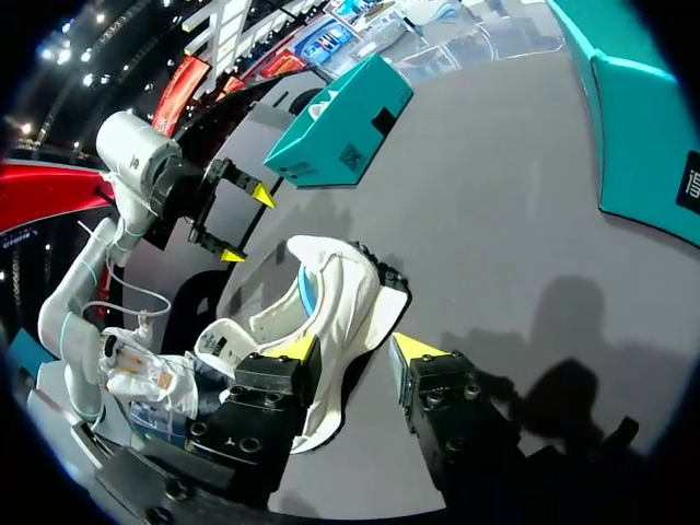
1. Estimate, in the real 3D scene, the distance from the surface at (399, 129) to the surface at (435, 123). I need it in centimetres. Roughly is fine. Just the number.
10
2. If I'm looking through this camera, how far away is the surface at (399, 129)? I need it in centimetres. Roughly is fine. Just the number.
42
3. If I drew a straight line from the surface at (433, 66) to the surface at (198, 301), how long would it be? I need it in centimetres. Roughly is fine. Just the number.
298
4. For this image, is the camera closer to the surface at (186, 251) or not, when compared with the surface at (481, 132)? Return a boolean.
false
